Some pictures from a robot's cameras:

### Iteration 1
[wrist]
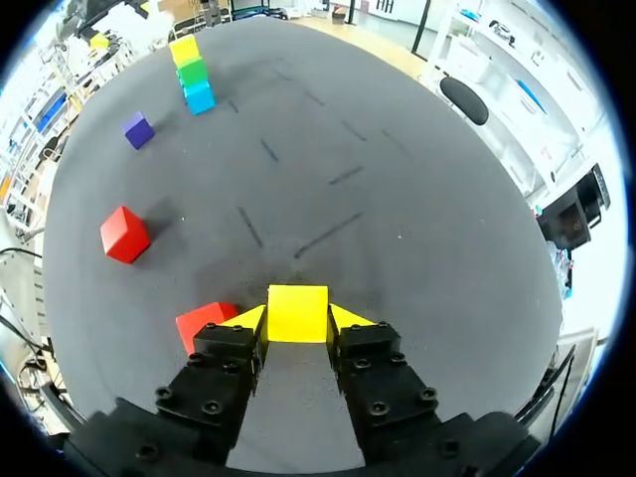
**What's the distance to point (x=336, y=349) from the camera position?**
7.6cm.


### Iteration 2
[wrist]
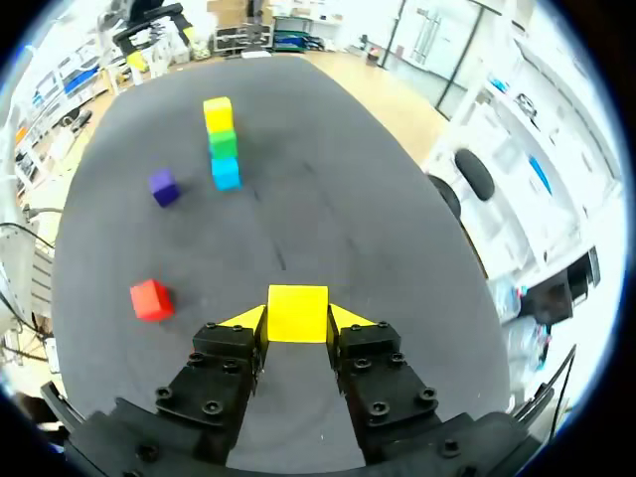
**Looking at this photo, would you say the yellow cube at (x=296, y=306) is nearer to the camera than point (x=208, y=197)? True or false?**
True.

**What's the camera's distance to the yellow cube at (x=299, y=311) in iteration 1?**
10.0cm.

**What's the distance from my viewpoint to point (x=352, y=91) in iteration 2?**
205.3cm.

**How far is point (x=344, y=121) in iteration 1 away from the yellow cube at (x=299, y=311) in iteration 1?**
18.1cm.

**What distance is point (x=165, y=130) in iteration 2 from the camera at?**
29.6cm.

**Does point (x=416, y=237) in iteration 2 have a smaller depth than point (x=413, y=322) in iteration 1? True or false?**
False.

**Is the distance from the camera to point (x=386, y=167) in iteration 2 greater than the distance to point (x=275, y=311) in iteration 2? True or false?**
True.

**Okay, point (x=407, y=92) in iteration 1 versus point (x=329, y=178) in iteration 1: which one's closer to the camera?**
Point (x=329, y=178) in iteration 1.

